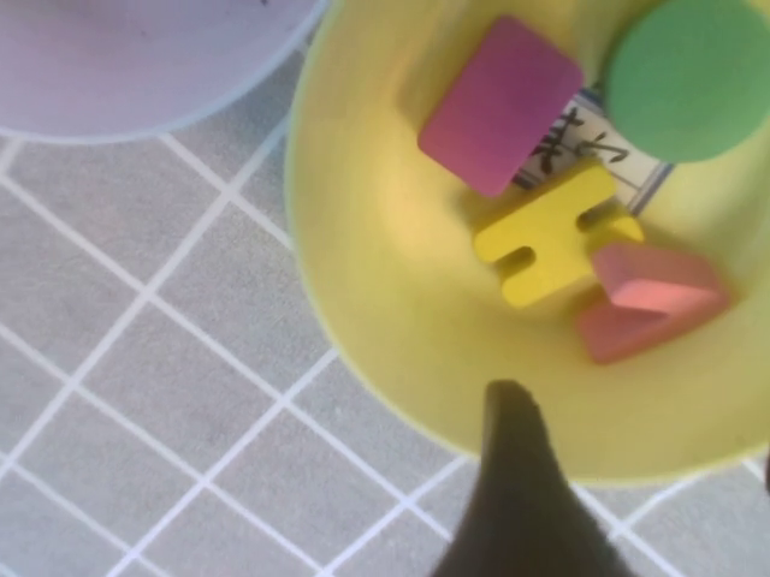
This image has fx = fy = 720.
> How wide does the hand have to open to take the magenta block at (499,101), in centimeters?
about 2.3 cm
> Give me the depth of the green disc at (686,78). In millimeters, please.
about 152 mm
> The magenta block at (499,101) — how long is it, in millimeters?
about 33 mm
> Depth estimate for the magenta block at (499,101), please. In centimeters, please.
about 15.7 cm
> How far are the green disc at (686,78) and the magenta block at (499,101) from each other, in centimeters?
about 3.8 cm
